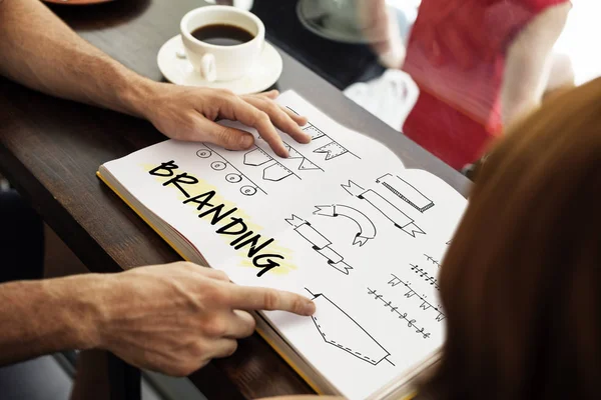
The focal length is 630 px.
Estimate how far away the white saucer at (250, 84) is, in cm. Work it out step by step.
Edge pixels: (156, 61), (282, 69)
True size ≈ 18.9 cm
Size in pixels = √((282 − 156)² + (69 − 61)²) = 126 px
Depth = focal length × true size ÷ size in pixels = 630 × 18.9 ÷ 126 = 94.5 cm
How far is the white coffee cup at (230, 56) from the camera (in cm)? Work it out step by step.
Edge pixels: (181, 36), (264, 36)
True size ≈ 12.3 cm
Size in pixels = 264 − 181 = 83 px
Depth = focal length × true size ÷ size in pixels = 630 × 12.3 ÷ 83 = 93.4 cm
